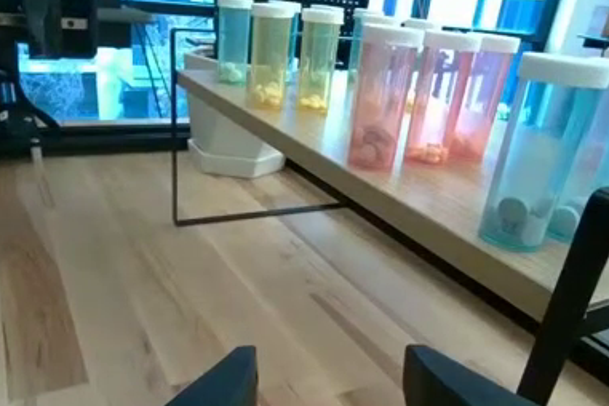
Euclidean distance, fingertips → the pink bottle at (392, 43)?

Approx. 15.9 cm.

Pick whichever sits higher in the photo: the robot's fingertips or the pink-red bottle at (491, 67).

The pink-red bottle at (491, 67).

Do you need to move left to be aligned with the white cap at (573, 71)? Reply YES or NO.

NO.

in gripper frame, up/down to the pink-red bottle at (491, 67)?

Up by 6.2 cm.

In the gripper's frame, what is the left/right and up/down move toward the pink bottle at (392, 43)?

Right by 3.2 cm, up by 7.1 cm.

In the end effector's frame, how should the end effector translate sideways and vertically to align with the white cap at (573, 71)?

Right by 7.2 cm, up by 5.9 cm.

